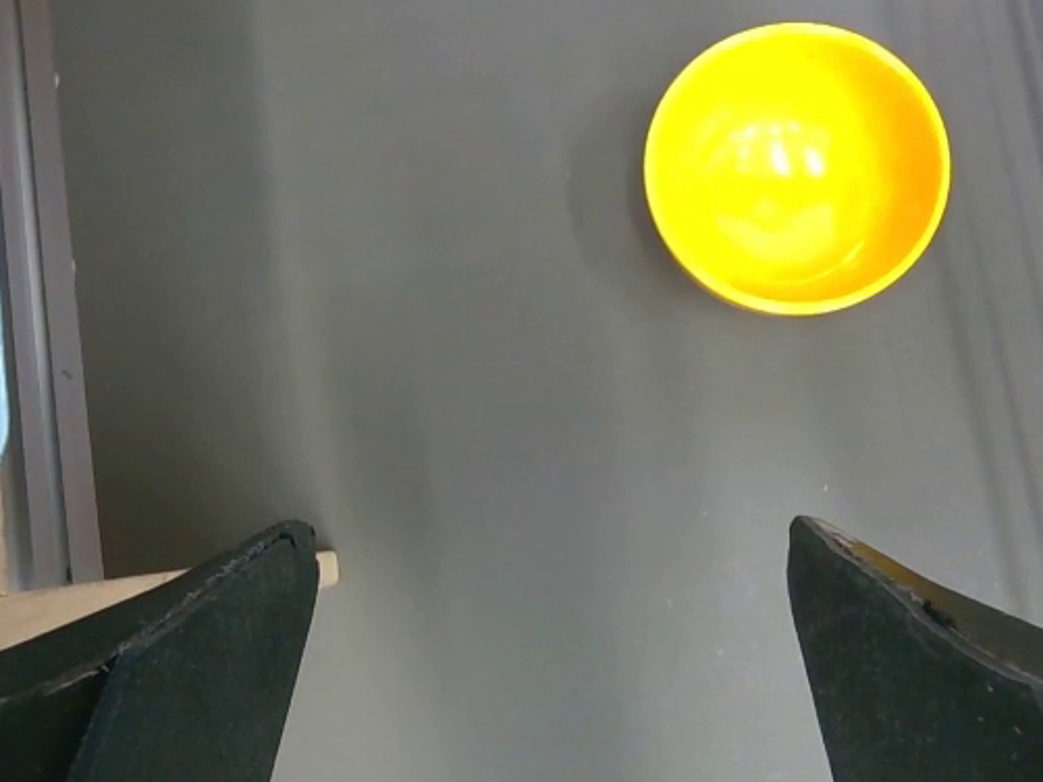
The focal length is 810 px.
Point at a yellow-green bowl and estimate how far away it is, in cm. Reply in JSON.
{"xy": [796, 161], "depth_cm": 33.4}
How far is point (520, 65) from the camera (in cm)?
37.3
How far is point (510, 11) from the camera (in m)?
0.376
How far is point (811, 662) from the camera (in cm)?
13.5
